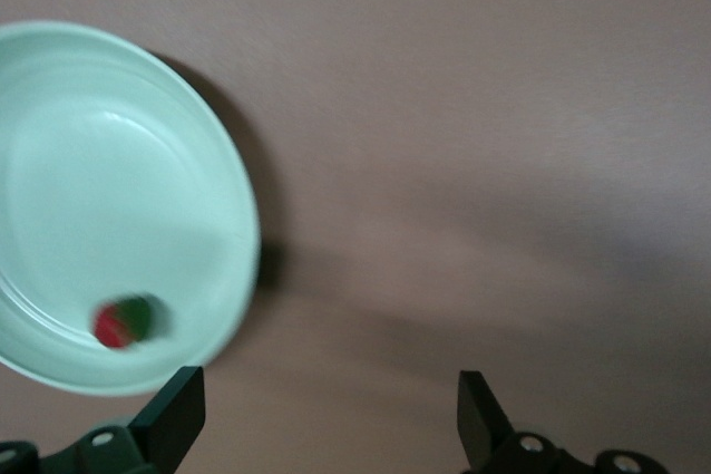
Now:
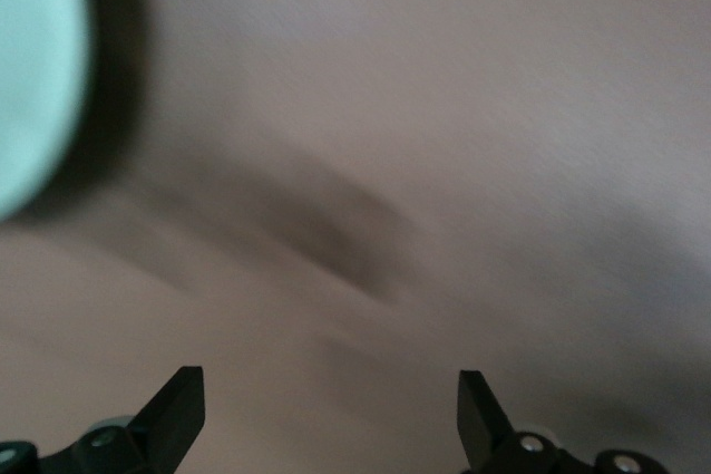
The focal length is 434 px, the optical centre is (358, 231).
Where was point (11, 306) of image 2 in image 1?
[220, 424]
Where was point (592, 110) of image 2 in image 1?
[616, 136]
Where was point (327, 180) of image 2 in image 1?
[436, 250]
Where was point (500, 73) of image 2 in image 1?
[539, 133]
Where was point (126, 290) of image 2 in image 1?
[305, 384]
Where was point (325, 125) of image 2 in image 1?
[424, 212]
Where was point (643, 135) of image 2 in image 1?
[663, 139]
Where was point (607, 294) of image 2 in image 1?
[688, 266]
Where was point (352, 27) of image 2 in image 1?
[423, 140]
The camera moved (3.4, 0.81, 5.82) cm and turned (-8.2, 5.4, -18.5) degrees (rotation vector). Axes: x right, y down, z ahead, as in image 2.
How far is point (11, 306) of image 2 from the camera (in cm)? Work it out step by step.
Match in image 1: (220, 424)
Lens distortion: small
With the camera's turn undone = (220, 424) rotated by (8.2, -5.4, 18.5) degrees = (136, 302)
Parallax in x = 136 - 11 = 125 px
Pixels from centre = 136 - 358 = -222 px
Depth = (focal length * move right - pixels from centre * move ahead) / parallax = (434 * 3.4 - (-222) * 5.82) / 125 = (1475.6 - (-1292.04)) / 125 = 2767.64 / 125 = 22.1 cm
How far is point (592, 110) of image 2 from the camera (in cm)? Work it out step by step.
Match in image 1: (616, 136)
Lens distortion: small
With the camera's turn undone = (616, 136) rotated by (8.2, -5.4, 18.5) degrees = (596, 156)
Parallax in y = 156 - 110 = 46 px
Pixels from centre = 156 - 231 = -75 px
Depth = (focal length * move down - pixels from centre * move ahead) / parallax = (434 * 0.81 - (-75) * 5.82) / 46 = (351.54 - (-436.5)) / 46 = 788.04 / 46 = 17.1 cm
